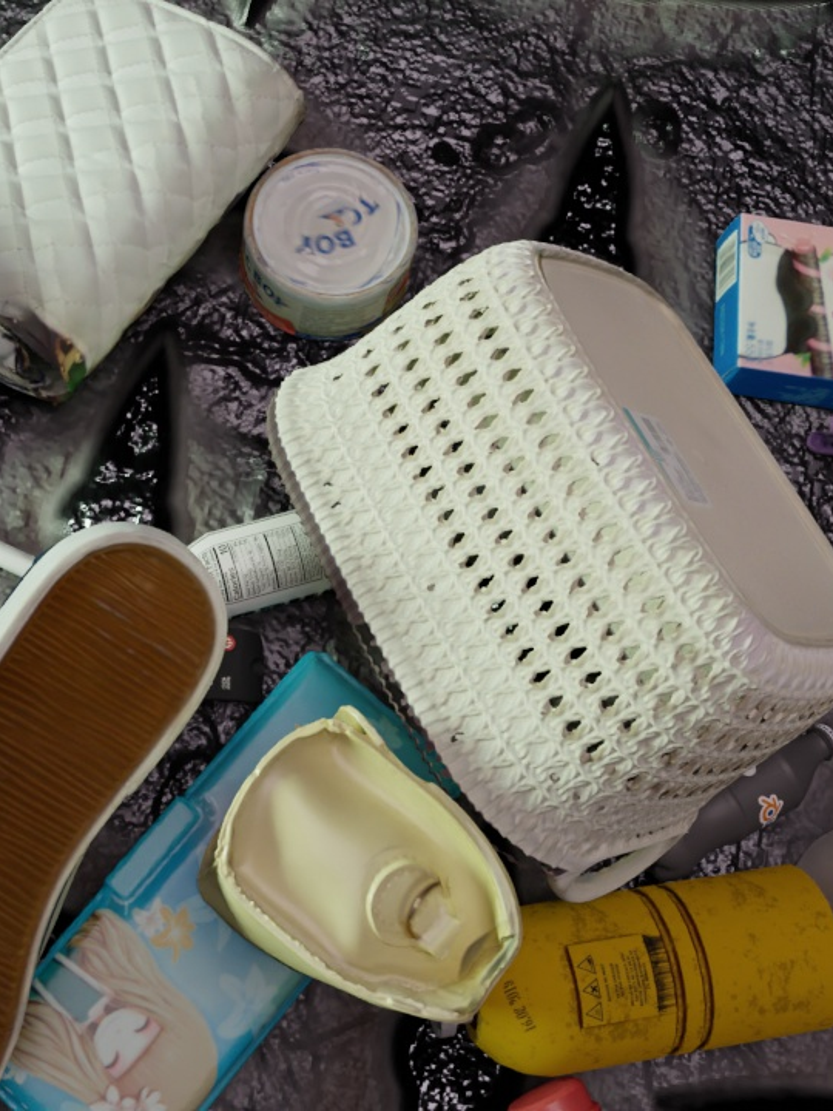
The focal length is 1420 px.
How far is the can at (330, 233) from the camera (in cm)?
69.5
